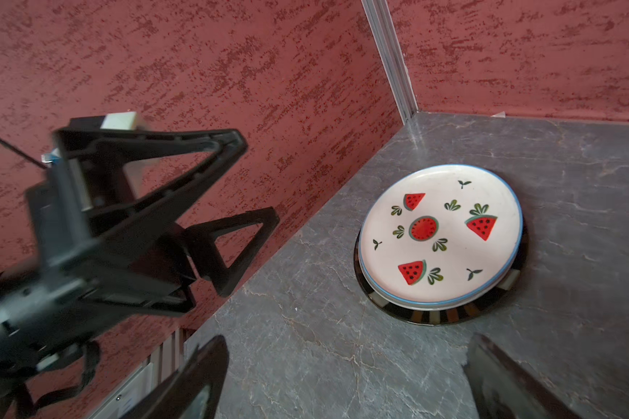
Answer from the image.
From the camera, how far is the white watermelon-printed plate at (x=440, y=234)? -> Approximately 12.6 inches
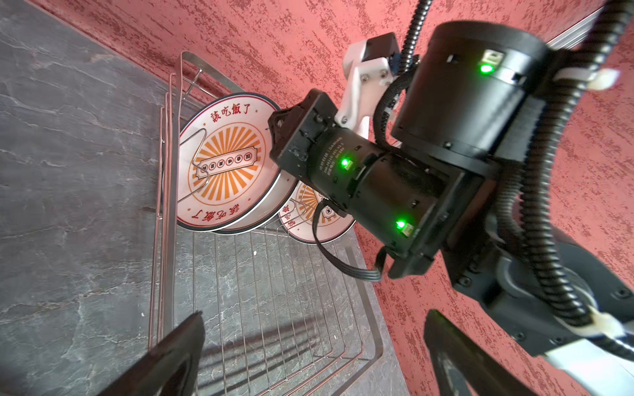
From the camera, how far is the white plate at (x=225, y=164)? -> Approximately 11.0 inches
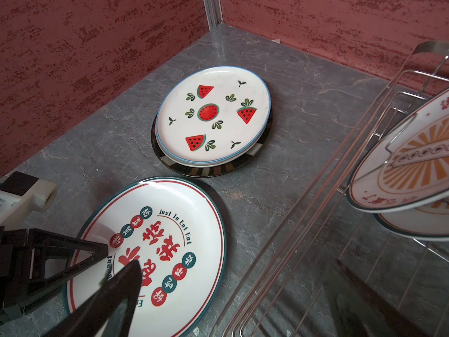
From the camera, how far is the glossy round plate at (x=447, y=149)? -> Approximately 6.7 inches
